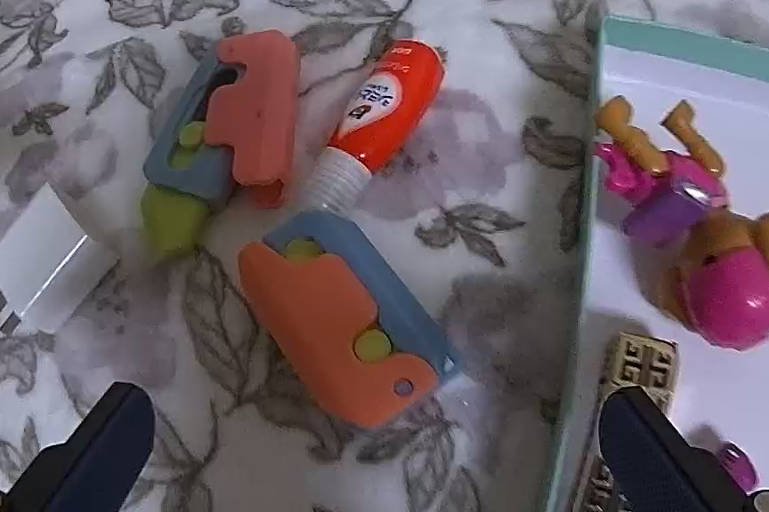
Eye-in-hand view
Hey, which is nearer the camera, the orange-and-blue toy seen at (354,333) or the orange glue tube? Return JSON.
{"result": "orange-and-blue toy"}

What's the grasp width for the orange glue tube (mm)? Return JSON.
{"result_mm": 23}

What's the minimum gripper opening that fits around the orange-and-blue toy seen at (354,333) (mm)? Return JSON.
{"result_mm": 41}

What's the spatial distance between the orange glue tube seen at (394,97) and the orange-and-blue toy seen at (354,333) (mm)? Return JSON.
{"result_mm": 82}

